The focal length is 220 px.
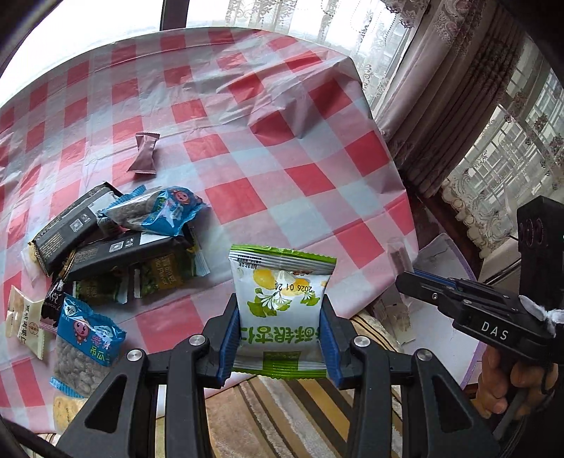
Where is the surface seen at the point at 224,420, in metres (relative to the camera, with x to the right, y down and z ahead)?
(-0.036, 0.117, 0.105)

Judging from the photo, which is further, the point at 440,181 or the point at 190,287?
the point at 440,181

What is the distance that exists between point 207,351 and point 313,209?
0.709 ft

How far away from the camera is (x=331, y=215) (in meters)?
0.26

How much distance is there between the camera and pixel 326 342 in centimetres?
8.8

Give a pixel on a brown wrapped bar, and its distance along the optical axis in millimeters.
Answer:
[145,155], 222 millimeters

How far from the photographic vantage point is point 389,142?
93.0 cm

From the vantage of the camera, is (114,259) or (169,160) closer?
(114,259)

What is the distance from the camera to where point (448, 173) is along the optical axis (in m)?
1.15

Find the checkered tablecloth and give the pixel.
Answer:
[282, 141]

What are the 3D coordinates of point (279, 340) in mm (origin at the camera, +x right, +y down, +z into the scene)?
(0, 50, 104)

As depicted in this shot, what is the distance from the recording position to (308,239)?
0.24m

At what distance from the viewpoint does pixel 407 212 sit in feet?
0.94

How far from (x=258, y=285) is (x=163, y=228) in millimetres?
103

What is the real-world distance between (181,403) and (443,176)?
1763 mm

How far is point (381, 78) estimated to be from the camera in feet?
2.56

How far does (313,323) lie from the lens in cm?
10.4

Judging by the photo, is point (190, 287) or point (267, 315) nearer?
point (267, 315)

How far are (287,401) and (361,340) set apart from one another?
0.269 ft
